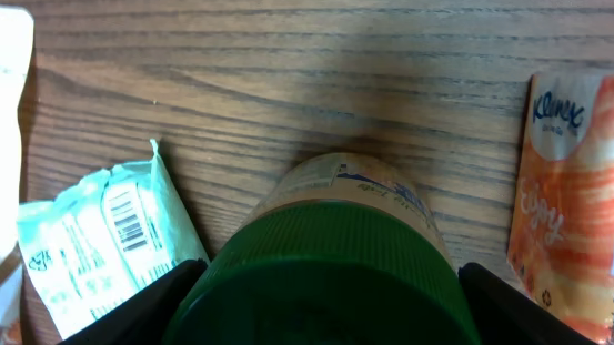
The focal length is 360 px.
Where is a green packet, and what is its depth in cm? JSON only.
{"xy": [107, 236], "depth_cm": 14.9}
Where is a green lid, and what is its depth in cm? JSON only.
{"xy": [326, 277], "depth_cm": 6.1}
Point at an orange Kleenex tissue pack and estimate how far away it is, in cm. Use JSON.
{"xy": [600, 247], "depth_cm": 8.7}
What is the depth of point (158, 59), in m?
0.150
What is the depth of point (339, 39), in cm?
13.7
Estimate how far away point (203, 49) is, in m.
0.146
